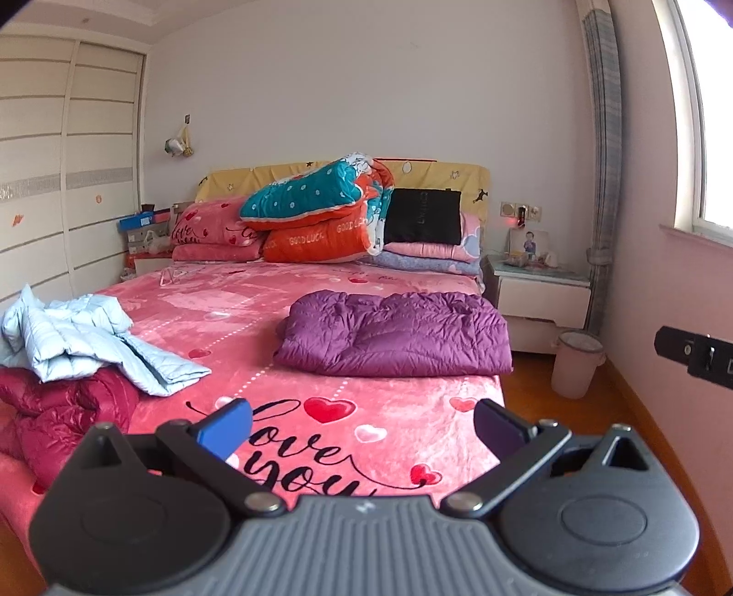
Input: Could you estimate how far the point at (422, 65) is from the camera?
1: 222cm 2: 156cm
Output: 2: 156cm
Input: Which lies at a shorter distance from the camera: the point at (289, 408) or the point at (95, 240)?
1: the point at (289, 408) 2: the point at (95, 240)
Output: 1: the point at (289, 408)
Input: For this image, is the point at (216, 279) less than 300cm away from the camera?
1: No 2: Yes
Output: 2: Yes
